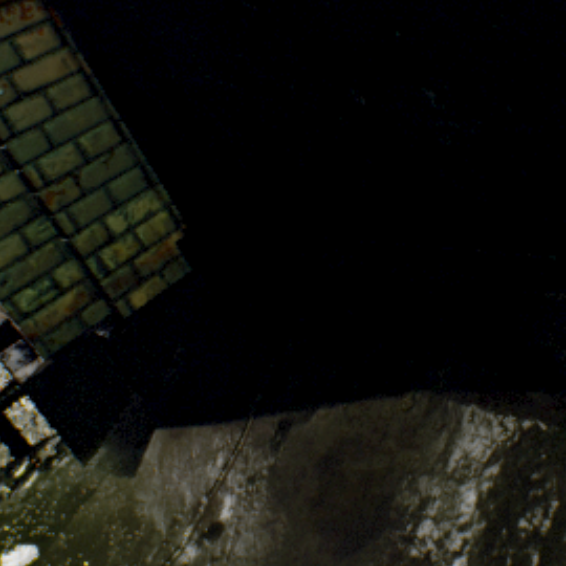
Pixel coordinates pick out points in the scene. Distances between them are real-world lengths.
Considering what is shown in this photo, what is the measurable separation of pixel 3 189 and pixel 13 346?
0.77 m

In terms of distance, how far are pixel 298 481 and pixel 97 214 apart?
1.26m

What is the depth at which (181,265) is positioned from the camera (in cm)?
263

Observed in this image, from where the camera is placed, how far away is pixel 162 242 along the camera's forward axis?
2.59m

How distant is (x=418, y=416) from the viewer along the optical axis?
1.47m

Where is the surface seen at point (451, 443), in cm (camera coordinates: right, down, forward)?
(35, 32, 136)

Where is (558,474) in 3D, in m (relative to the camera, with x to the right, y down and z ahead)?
(0.48, 0.33, 1.15)

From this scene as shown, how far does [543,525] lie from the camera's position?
1.14 meters

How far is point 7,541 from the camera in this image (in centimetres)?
254

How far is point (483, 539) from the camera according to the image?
122cm

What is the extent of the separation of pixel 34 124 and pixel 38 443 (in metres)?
1.27

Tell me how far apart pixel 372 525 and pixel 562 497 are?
455 millimetres

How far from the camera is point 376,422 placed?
1564 mm

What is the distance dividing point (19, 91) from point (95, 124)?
0.85 ft

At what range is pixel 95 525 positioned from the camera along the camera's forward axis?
2.27 m

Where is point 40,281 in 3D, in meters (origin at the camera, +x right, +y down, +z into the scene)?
(-0.86, -0.02, 2.55)
